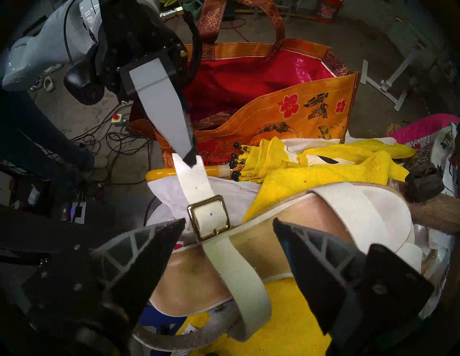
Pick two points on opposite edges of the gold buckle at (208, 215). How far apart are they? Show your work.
Actual span ≈ 2.7 cm
Edges: (203, 200), (215, 235)
Span in pixels = sqrt((215 - 203)^2 + (235 - 200)^2) = 37 px
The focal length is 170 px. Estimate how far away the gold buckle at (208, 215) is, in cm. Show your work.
Distance from the camera = focal length * actual span / span in pixels = 170 * 2.7 / 37 = 12.4 cm
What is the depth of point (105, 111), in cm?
134.2
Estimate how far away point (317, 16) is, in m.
1.851
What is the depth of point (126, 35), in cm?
10.4
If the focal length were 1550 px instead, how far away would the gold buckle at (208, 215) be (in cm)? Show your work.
Distance from the camera = focal length * actual span / span in pixels = 1550 * 2.7 / 37 = 113.1 cm
